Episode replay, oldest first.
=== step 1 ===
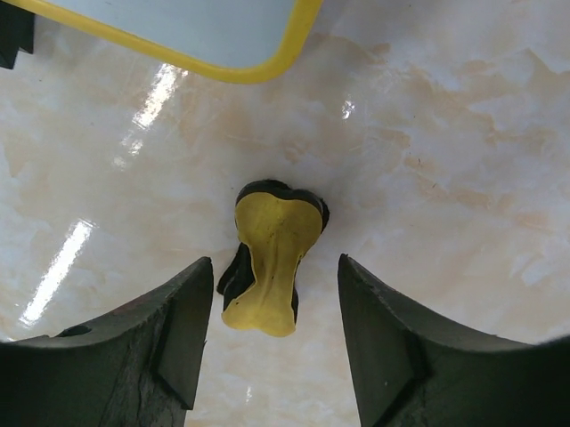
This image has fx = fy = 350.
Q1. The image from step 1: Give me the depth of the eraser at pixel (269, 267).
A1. approx. 15 cm

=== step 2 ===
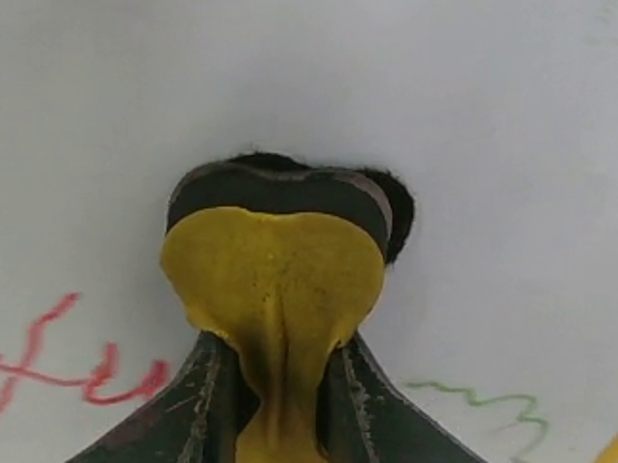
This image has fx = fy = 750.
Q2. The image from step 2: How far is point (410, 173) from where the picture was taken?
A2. approx. 13 cm

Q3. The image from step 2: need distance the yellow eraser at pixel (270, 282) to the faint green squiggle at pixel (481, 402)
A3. approx. 7 cm

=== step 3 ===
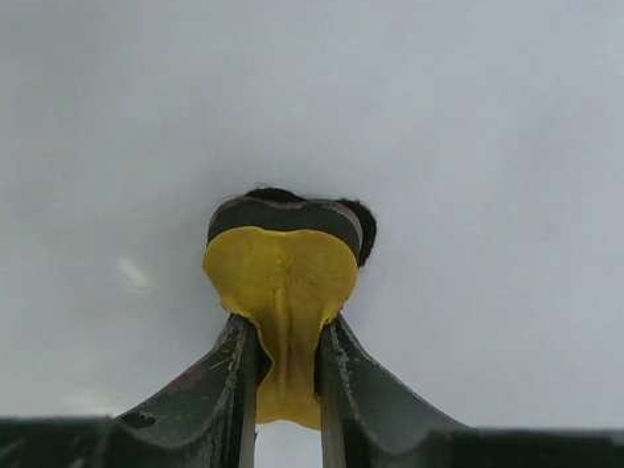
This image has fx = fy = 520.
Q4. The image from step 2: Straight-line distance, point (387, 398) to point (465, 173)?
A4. approx. 5 cm

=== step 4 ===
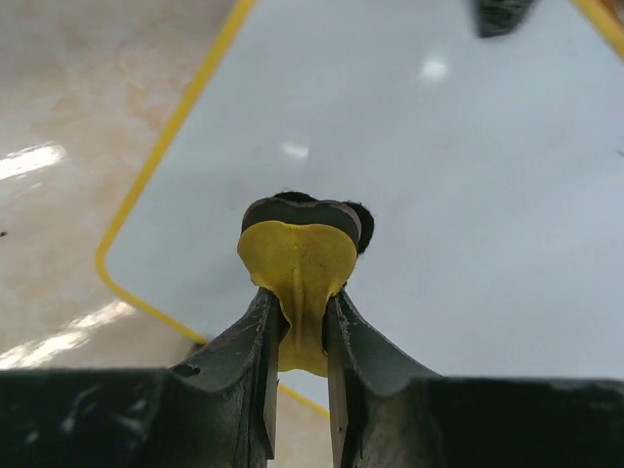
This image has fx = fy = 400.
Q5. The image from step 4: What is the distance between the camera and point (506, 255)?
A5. approx. 23 cm

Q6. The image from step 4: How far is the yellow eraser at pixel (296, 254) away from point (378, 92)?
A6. approx. 11 cm

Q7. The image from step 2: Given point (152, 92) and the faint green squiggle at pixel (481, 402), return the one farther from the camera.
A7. the faint green squiggle at pixel (481, 402)

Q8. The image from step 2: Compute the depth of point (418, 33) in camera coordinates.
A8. approx. 12 cm

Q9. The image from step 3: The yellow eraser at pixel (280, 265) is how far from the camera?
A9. approx. 12 cm

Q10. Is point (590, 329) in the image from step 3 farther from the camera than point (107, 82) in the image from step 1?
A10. yes

